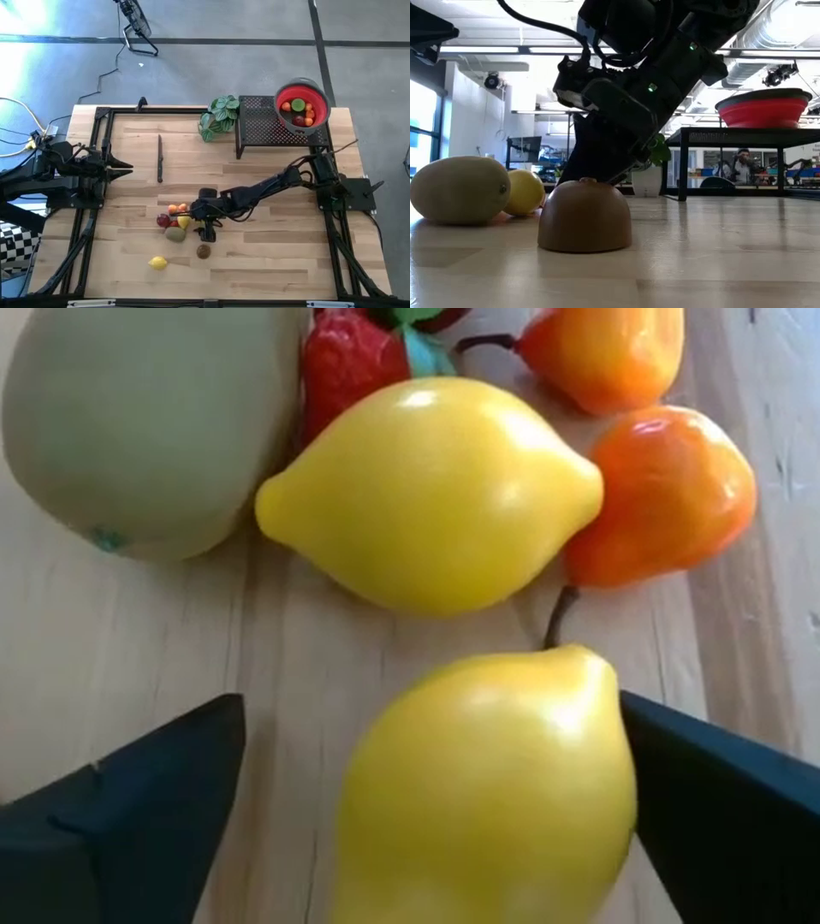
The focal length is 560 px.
| the glossy yellow plastic pear at (489, 779) depth from viewpoint | 0.07 meters. |
